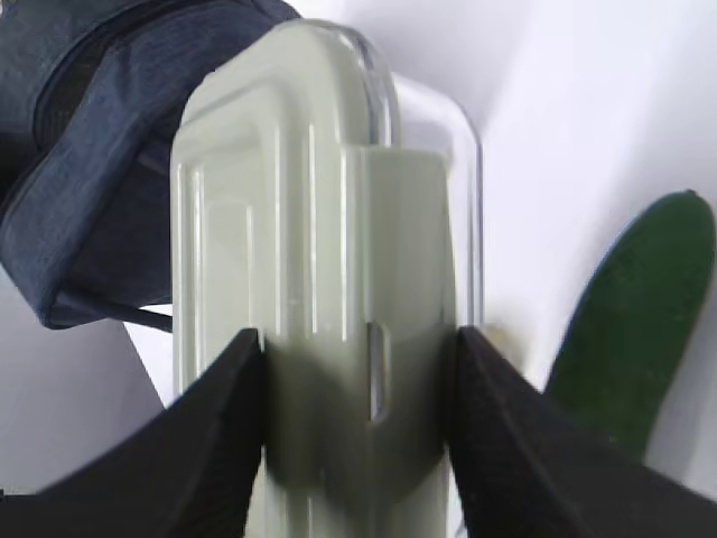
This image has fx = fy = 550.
Of the lunch box at pixel <319, 281> and point <689, 398>, the one in front from the camera's view is the lunch box at pixel <319, 281>.
In this image, the depth of point <353, 254> is roughly 9.3 cm.
The picture puts point <76, 495> at a depth of 6.3 cm.
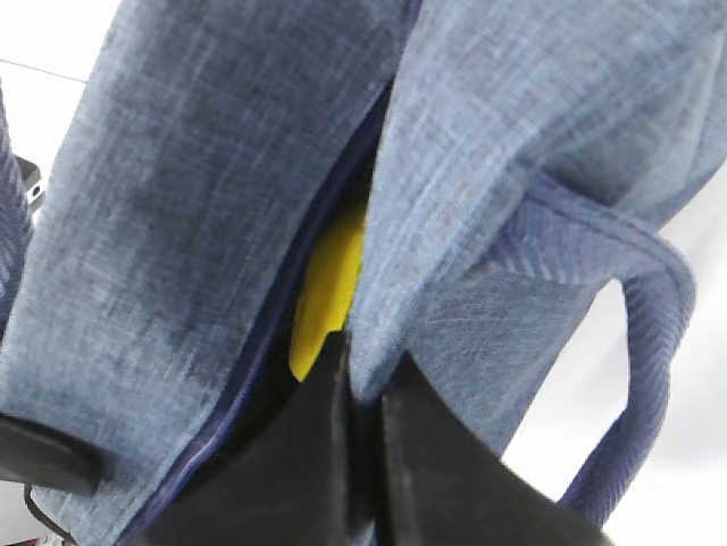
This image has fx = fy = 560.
Of point <581, 338> and point <307, 420>, the one in front from the camera's view is point <307, 420>.
In this image, the depth of point <571, 422> is roughly 26.1 cm.
The picture puts point <442, 437> at a depth of 7.8 cm.
